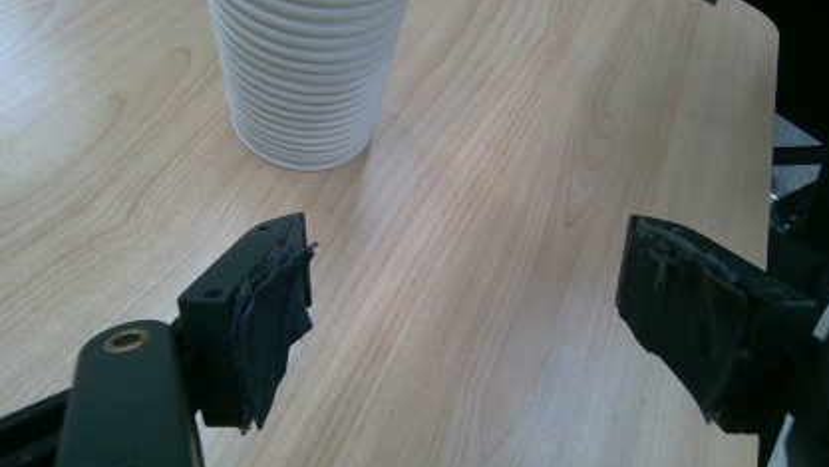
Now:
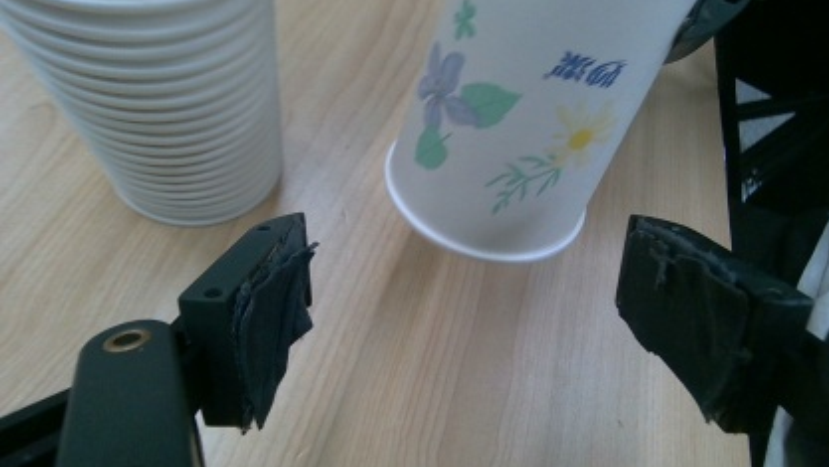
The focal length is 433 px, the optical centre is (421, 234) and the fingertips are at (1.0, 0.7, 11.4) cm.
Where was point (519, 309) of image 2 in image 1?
[566, 287]
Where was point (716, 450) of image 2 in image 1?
[727, 440]
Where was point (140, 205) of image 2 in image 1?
[255, 144]
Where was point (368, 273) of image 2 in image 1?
[438, 235]
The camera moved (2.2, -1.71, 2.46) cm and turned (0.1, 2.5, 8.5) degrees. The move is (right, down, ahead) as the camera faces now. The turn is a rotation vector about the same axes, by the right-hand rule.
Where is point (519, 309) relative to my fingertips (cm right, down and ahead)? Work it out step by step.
Match in image 1: (566, 287)
Lens distortion: small
Corrected for the turn = (566, 287) rotated by (-0.1, -2.5, -8.5) degrees = (552, 267)
Parallax in y = 267 - 309 = -42 px
Pixels from centre = 267 - 234 = 33 px
Depth = (focal length × move down - pixels from centre × move ahead) / parallax = (433 × (-1.71) - 33 × 2.46) / (-42) = (-740.43 - 81.18) / (-42) = -821.61 / (-42) = 19.6 cm
Right of the camera = (x - centre x) × depth / focal length = (519 - 421) × 19.6 / 433 = 4.4 cm
Down from the camera = (y - centre y) × depth / focal length = (309 - 234) × 19.6 / 433 = 3.4 cm
From the fingertips = (right, down, depth) - fingertips = (4.4, 3.4, 19.6) - (1.0, 0.7, 11.4) = (3.4, 2.7, 8.2) cm
Between the fingers? no
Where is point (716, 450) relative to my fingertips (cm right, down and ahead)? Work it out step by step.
Match in image 1: (727, 440)
Lens distortion: small
Corrected for the turn = (727, 440) rotated by (-0.1, -2.5, -8.5) degrees = (726, 390)
Parallax in y = 390 - 450 = -60 px
Pixels from centre = 390 - 234 = 156 px
Depth = (focal length × move down - pixels from centre × move ahead) / parallax = (433 × (-1.71) - 156 × 2.46) / (-60) = (-740.43 - 383.76) / (-60) = -1124.19 / (-60) = 18.7 cm
Right of the camera ≈ 12.9 cm
Down from the camera ≈ 9.4 cm
From the fingertips = (right, down, depth) - fingertips = (12.9, 9.4, 18.7) - (1.0, 0.7, 11.4) = (11.9, 8.7, 7.3) cm
Between the fingers? no
